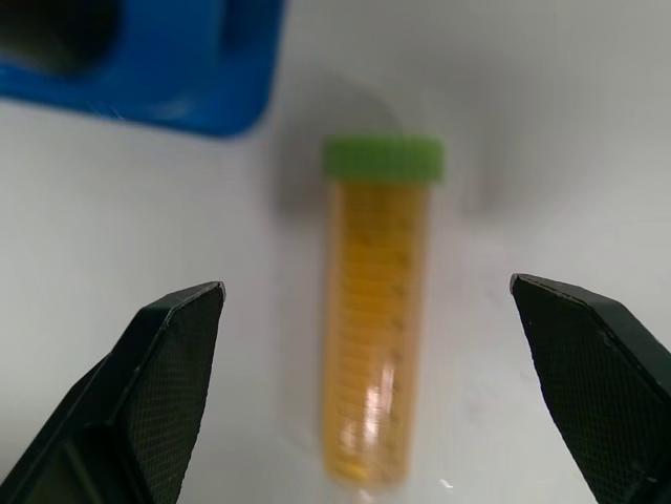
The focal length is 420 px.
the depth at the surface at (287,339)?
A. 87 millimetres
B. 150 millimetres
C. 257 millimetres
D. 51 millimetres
B
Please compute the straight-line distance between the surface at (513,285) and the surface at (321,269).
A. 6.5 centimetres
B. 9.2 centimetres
A
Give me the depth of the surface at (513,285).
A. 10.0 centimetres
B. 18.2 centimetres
A
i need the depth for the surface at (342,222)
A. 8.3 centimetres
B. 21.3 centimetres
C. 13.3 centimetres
C
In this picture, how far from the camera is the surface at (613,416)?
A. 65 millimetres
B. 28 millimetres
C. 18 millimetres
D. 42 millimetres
A
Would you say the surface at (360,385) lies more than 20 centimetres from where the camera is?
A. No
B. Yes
A
